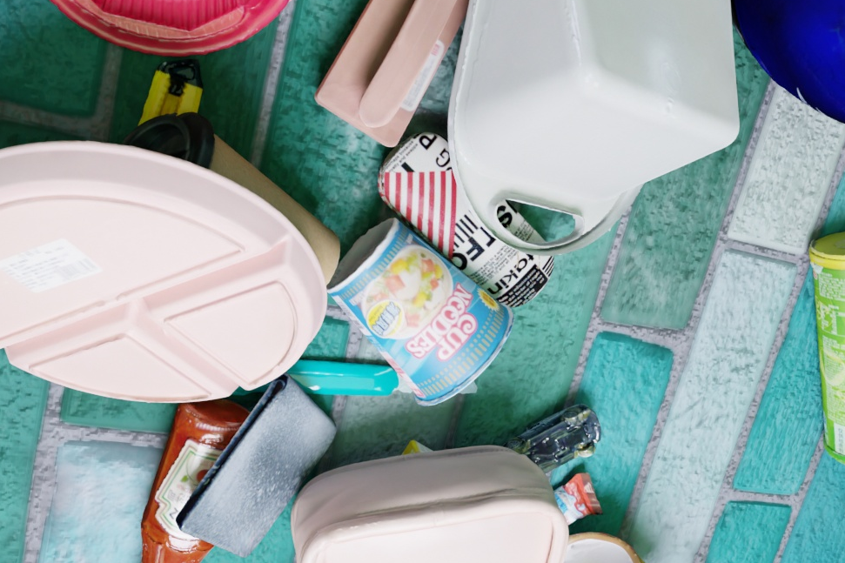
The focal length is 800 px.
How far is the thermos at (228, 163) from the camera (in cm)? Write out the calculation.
Edges: (144, 122), (340, 257)
Actual span parallel to the image plane ≈ 15.0 cm
Span in pixels = √((340 − 144)² + (257 − 122)²) = 238 px
Distance = focal length × actual span / span in pixels = 800 × 15.0 / 238 = 50.4 cm
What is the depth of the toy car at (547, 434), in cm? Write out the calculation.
Edges: (508, 448), (594, 412)
Actual span parallel to the image plane ≈ 7.8 cm
Span in pixels = √((594 − 508)² + (448 − 412)²) = 93 px
Distance = focal length × actual span / span in pixels = 800 × 7.8 / 93 = 67.1 cm
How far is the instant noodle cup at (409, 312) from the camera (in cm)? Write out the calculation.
Edges: (345, 254), (484, 371)
Actual span parallel to the image plane ≈ 13.0 cm
Span in pixels = √((484 − 345)² + (371 − 254)²) = 182 px
Distance = focal length × actual span / span in pixels = 800 × 13.0 / 182 = 57.1 cm
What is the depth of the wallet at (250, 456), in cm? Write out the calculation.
Edges: (309, 396), (206, 542)
Actual span parallel to the image plane ≈ 12.6 cm
Span in pixels = √((309 − 206)² + (542 − 396)²) = 179 px
Distance = focal length × actual span / span in pixels = 800 × 12.6 / 179 = 56.3 cm
